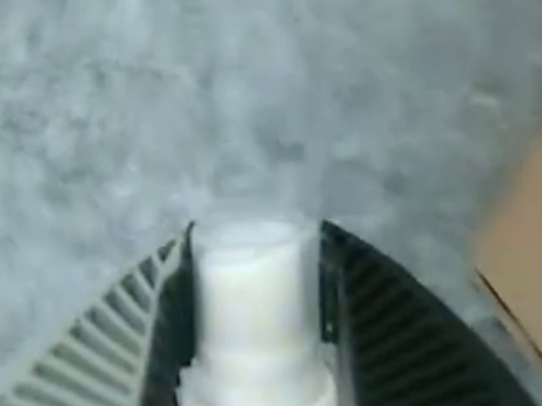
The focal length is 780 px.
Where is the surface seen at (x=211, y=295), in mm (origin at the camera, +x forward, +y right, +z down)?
(124, -9, 14)

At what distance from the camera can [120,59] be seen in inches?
5.90

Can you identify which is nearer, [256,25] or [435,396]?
[435,396]

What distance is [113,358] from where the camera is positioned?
10.5 centimetres

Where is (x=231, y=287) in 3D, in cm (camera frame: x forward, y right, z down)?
(12.2, -0.6, 1.3)

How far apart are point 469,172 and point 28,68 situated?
0.293ft

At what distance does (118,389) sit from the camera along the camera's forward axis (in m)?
0.099

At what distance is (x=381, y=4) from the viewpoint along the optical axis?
0.145 metres

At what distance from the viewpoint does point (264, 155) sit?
0.517ft

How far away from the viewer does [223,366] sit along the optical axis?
0.125 m

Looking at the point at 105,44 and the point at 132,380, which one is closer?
the point at 132,380

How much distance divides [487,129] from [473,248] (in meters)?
0.027

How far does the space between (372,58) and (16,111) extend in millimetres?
70

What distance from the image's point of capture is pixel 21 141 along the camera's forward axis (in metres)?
0.157

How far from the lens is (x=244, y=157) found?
158 millimetres

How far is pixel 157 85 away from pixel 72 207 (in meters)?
0.032

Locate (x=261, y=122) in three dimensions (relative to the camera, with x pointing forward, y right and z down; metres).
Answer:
(0.155, -0.002, -0.016)

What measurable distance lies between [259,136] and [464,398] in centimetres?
7.6

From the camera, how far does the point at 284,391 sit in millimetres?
125

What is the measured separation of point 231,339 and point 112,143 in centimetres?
5.3

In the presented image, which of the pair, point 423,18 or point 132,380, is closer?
point 132,380
